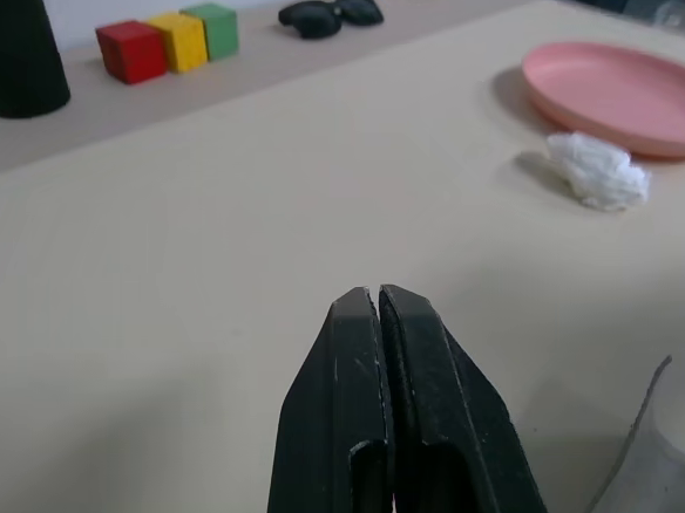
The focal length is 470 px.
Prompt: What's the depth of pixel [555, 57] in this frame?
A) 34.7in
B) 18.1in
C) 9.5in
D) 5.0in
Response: B) 18.1in

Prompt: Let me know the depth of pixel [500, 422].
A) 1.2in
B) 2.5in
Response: B) 2.5in

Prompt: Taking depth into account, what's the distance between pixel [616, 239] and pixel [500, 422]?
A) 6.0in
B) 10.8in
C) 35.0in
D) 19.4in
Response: B) 10.8in

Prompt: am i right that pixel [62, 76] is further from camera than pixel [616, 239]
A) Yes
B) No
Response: A) Yes

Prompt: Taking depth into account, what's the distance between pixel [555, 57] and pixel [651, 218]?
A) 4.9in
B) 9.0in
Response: B) 9.0in

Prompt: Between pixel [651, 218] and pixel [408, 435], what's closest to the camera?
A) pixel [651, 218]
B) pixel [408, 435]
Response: B) pixel [408, 435]

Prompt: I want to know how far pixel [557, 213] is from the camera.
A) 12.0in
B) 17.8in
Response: A) 12.0in

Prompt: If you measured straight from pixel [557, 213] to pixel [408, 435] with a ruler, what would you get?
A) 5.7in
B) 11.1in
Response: B) 11.1in

